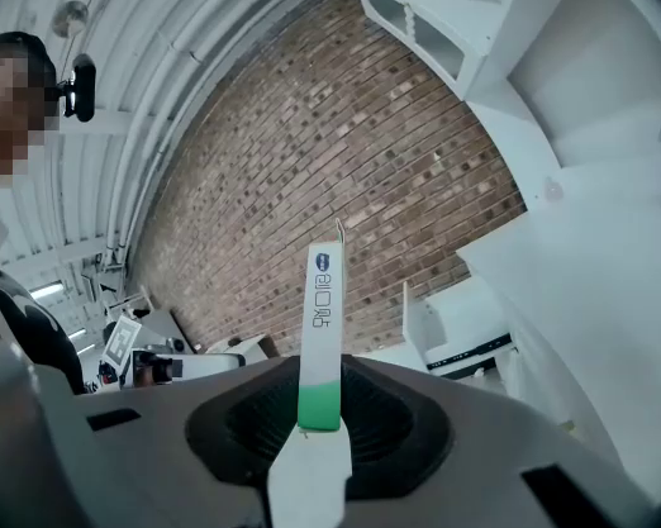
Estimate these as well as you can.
Q: The drawer at pixel 462,322 from the box at pixel 322,319, distance in centimetres?
A: 74.2
Q: How far is the box at pixel 322,319 from me, looking through this camera in centimetres?
A: 10.9
Q: Where along the depth axis is the drawer at pixel 462,322, counting from the camera in centimetres?
A: 62.6
